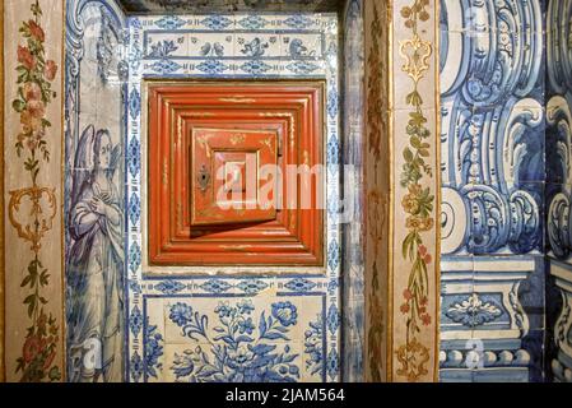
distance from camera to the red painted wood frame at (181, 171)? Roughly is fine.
About 190 cm.
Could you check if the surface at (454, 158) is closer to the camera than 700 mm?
No.
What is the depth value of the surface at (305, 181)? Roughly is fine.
Depth: 192 cm.
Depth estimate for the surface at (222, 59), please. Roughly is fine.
Looks like 189 cm.
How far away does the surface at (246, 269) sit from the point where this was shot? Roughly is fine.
I'd say 192 cm.
